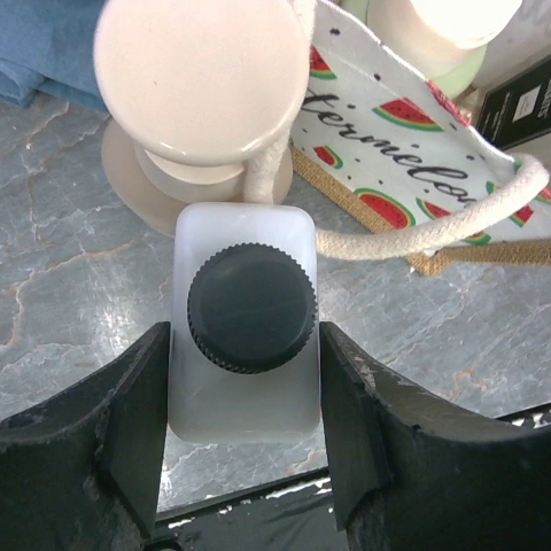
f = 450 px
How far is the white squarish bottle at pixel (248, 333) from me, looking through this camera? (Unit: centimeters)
11.5 centimeters.

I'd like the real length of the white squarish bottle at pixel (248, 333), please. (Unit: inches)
2.8 inches.

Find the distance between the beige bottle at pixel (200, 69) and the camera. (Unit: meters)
0.097 meters.

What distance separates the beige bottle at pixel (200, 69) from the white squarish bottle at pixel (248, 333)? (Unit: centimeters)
6.3 centimeters.

